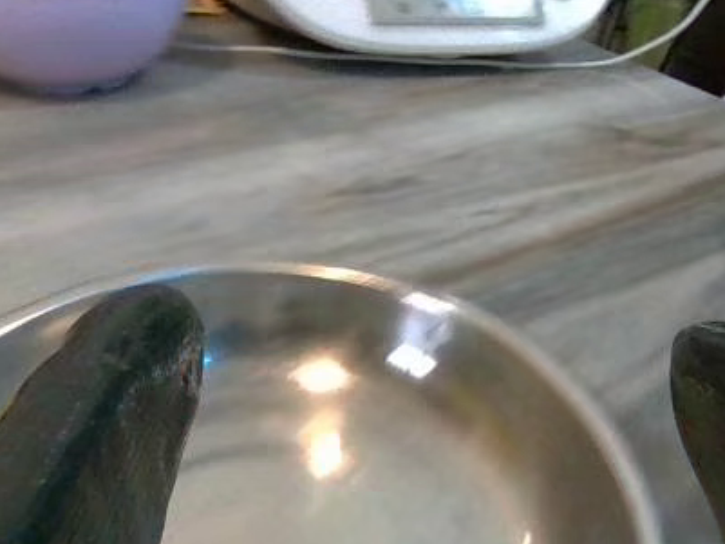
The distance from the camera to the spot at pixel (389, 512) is 18 cm.
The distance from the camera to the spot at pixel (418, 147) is 39 cm.
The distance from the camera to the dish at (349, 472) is 19 cm.
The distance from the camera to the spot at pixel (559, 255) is 30 cm.
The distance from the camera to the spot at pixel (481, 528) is 17 cm.
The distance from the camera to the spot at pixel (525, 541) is 17 cm.
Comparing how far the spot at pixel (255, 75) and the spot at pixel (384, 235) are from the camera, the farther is the spot at pixel (255, 75).
